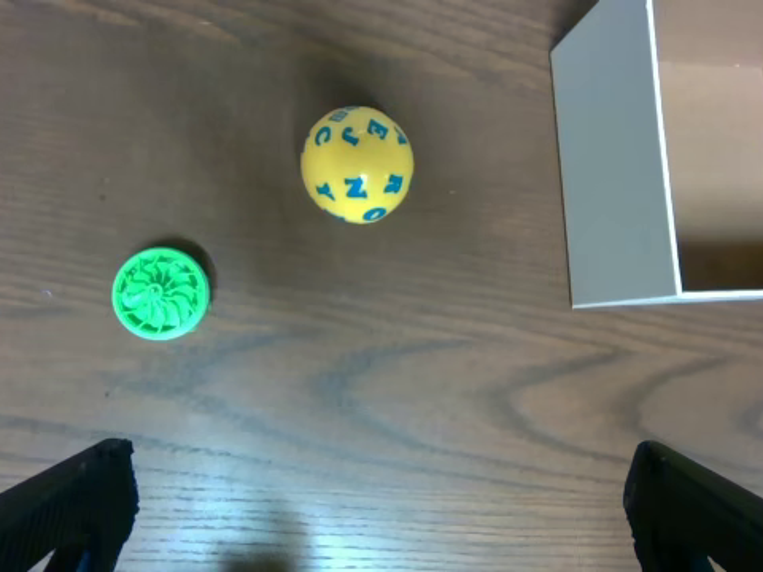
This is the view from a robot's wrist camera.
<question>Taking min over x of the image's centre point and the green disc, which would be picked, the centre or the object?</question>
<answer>The object</answer>
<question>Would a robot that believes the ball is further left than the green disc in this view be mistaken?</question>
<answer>Yes</answer>
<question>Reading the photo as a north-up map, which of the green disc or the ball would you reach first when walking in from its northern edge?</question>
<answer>The ball</answer>
